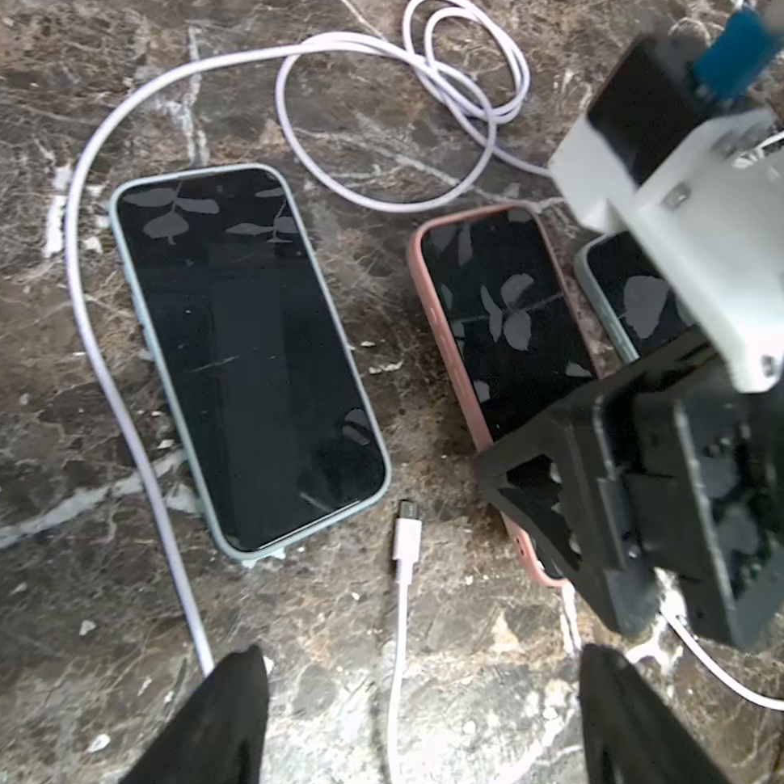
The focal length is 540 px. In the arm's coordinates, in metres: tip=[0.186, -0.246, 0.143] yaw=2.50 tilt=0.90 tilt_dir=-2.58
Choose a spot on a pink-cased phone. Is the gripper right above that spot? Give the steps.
Pink-cased phone: at (469, 417)
Going straight down, the gripper lands at: (279, 621)
Offset right in the image ≈ 0.068 m
Offset up in the image ≈ 0.074 m
Image right, in the arm's axes = (cos(yaw), sin(yaw)) = (cos(2.50), sin(2.50)) = (-0.801, 0.598)
Image up, in the arm's axes = (-sin(yaw), cos(yaw)) = (-0.598, -0.801)
Move = offset right × image right + offset up × image up = 0.068 × (-0.801, 0.598) + 0.074 × (-0.598, -0.801) = (-0.099, -0.019) m
Goal = tip + move = (0.186, -0.246) + (-0.099, -0.019) = (0.087, -0.265) m
Length of the move = √((-0.099)² + (-0.019)²) = 0.101 m
Lined up (within 0.02 m)? 0.101 ≥ 0.02, so no
